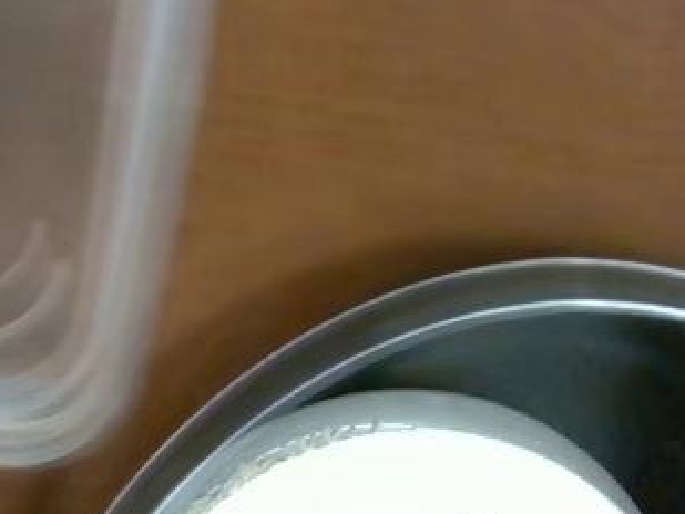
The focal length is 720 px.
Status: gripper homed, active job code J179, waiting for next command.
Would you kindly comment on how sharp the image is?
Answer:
The image is rather blurry, especially towards the left side.
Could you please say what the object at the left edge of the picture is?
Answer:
It appears to be a translucent plastic container with a rounded corner.
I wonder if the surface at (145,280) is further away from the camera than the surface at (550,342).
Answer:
No.
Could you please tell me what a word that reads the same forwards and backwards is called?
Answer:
Such a word is called a palindrome.
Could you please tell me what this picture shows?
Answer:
The picture shows a close view of a brown wooden surface with part of a clear plastic container on the left and a round metal vessel at the lower right, which holds a smaller round item with a bright white area.
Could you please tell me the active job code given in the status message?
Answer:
The active job code is J179.
